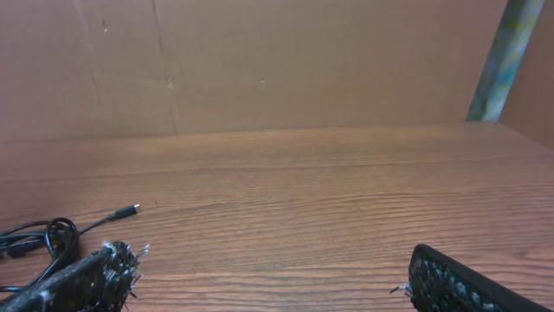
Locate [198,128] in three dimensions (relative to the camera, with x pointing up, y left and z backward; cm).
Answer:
(5.8, 16.9, -62.7)

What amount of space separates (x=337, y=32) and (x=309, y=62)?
7.7 cm

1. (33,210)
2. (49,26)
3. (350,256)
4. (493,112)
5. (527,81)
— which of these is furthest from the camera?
(493,112)

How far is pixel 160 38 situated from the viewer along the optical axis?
539mm

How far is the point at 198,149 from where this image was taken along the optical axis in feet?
1.84

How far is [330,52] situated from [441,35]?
0.23m

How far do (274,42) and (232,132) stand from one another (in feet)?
0.69

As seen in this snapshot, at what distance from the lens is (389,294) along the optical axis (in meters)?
0.28

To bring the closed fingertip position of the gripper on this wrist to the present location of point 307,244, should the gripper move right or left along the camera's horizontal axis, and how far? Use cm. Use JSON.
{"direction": "right", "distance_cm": 4.0}

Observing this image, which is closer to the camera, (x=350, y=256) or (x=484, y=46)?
(x=350, y=256)

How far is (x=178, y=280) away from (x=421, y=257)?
10.78 inches

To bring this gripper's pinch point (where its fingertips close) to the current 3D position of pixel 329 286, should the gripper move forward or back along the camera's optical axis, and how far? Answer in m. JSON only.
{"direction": "forward", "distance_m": 0.190}

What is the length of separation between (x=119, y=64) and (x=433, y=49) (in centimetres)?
63.7

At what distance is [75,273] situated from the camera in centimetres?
6.8

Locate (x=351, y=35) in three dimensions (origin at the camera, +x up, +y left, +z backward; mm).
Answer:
(235, -151, -554)

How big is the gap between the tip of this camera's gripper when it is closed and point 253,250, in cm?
24.8

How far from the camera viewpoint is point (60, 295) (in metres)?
0.06

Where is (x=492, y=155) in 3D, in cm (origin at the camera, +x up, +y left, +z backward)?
(-0.2, -40.0, -51.1)

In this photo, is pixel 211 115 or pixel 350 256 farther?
pixel 211 115

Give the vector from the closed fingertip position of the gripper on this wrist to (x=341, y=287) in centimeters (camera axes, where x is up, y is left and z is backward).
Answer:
(-10.0, -6.8, -18.9)

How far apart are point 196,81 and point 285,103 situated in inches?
7.58

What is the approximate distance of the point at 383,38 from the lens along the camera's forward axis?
55.9 cm

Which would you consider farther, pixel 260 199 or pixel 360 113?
pixel 360 113

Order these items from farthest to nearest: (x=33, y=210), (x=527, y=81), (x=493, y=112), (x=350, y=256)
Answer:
(x=493, y=112) > (x=527, y=81) > (x=33, y=210) > (x=350, y=256)

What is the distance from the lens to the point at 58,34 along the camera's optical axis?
526 mm

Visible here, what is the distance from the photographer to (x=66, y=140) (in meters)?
0.61

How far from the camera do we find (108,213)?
15.48 inches
